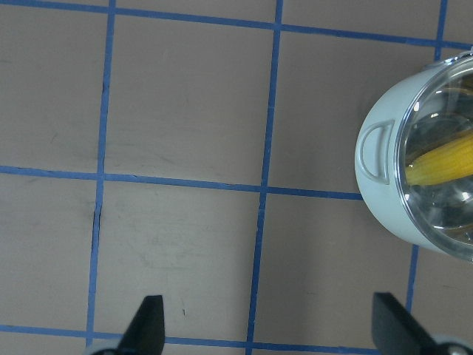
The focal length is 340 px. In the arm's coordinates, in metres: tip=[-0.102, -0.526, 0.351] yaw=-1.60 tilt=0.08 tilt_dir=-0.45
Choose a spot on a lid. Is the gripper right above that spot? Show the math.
Lid: at (434, 140)
Spot straight below the gripper: (239, 209)
Error right in the image ≈ 0.268 m
Error up in the image ≈ 0.097 m
Image right, in the arm's axes = (cos(yaw), sin(yaw)) = (cos(-1.60), sin(-1.60)) = (-0.029, -1.000)
Image up, in the arm's axes = (-sin(yaw), cos(yaw)) = (1.000, -0.029)
Move = error right × image right + error up × image up = 0.268 × (-0.029, -1.000) + 0.097 × (1.000, -0.029) = (0.089, -0.271) m
Target = tip + move = (-0.102, -0.526) + (0.089, -0.271) = (-0.013, -0.797) m
Length of the move = √(0.089² + (-0.271)²) = 0.285 m
Lined up (within 0.02 m)? 0.285 ≥ 0.02, so no
